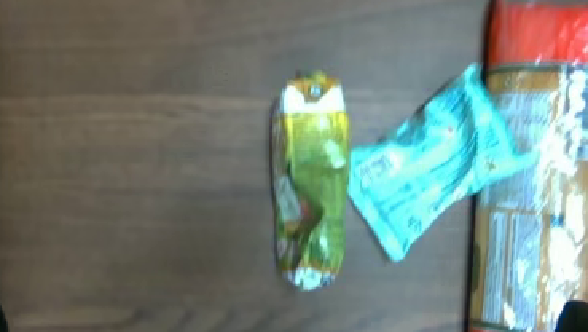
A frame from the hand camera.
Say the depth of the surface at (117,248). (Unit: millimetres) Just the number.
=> 391
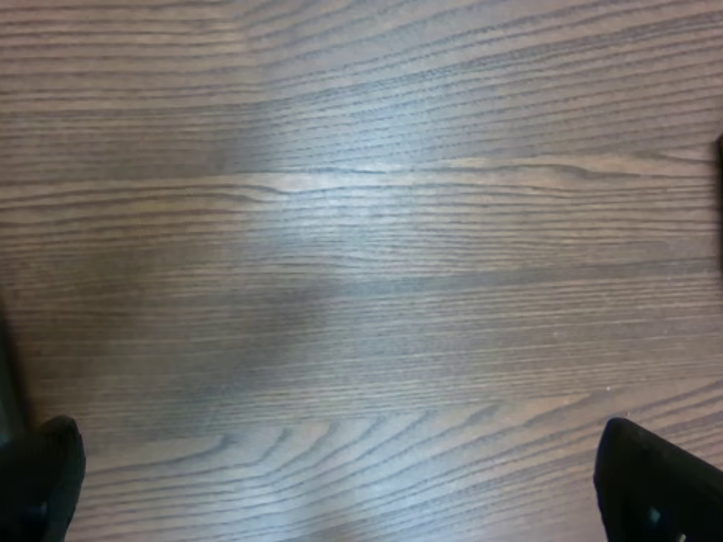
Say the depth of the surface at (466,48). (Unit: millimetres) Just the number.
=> 302
